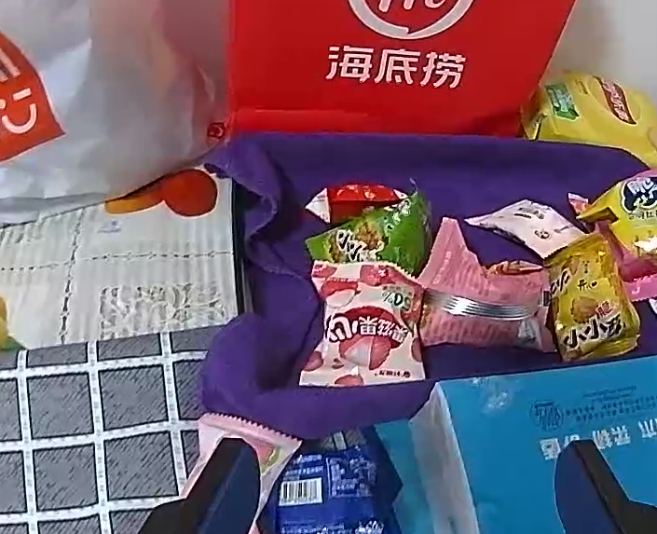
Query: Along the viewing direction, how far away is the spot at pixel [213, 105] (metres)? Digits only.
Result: 0.427
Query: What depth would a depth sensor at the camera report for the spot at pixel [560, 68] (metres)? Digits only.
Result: 0.484
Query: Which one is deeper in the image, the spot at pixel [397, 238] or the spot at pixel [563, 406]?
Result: spot at pixel [397, 238]
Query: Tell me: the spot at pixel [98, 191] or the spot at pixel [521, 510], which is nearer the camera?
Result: spot at pixel [521, 510]
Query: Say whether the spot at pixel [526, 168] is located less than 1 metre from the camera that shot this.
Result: Yes
